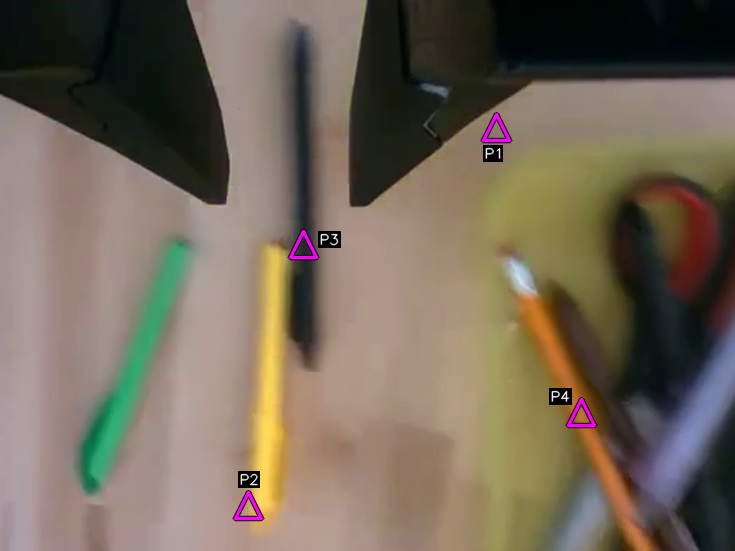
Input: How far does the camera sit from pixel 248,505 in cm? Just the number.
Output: 24.1
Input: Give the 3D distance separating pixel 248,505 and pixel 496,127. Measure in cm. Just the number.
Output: 20.9
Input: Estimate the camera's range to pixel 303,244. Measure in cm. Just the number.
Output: 21.3
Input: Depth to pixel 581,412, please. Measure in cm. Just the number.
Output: 20.4
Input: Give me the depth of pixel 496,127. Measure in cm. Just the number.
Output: 20.1
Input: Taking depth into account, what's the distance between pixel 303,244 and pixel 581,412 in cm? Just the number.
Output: 13.2
